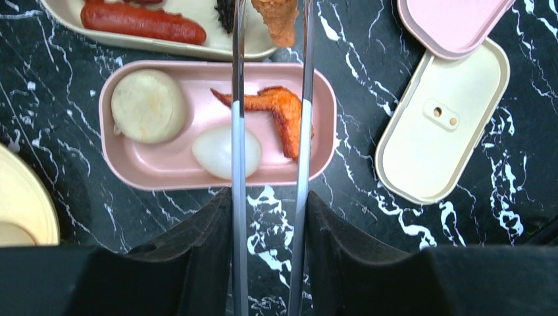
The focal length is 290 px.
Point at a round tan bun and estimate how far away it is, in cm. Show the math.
Pixel: (148, 105)
Edge pixels: (111, 106), (185, 106)
Size in pixels = 185 - 111 = 74 px
Real size: about 5.7 cm
Depth = focal length * real size / size in pixels = 290 * 5.7 / 74 = 22.3 cm
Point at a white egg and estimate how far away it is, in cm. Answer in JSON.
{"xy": [212, 147], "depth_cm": 23.2}
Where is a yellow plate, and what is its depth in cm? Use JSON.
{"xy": [27, 213], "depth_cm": 24.9}
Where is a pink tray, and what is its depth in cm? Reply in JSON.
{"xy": [154, 167], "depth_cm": 26.1}
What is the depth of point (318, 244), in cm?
9.0
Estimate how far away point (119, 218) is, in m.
0.270
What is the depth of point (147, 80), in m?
0.217
